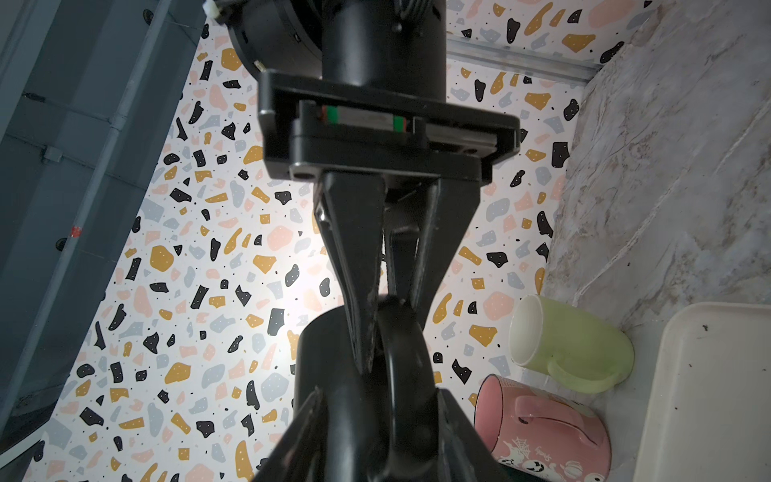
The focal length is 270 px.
### If this photo were rotated 180 degrees, which would then sit nearer the bottom edge, the green mug @ (563, 344) or the pink mug @ (544, 436)?
A: the pink mug
B: the green mug
B

### If a horizontal line swept up the image from its bottom edge, which would it touch first, the green mug @ (563, 344) or the pink mug @ (544, 436)?
A: the green mug
B: the pink mug
B

### With pixel x increasing to the right, is the image centre's x minus the pink mug @ (544, 436)'s x-coordinate positive or negative?
A: negative
B: positive
A

### If a crop mistakenly cut the green mug @ (563, 344) out of the photo, which half was kept, right or left?
A: right
B: left
B

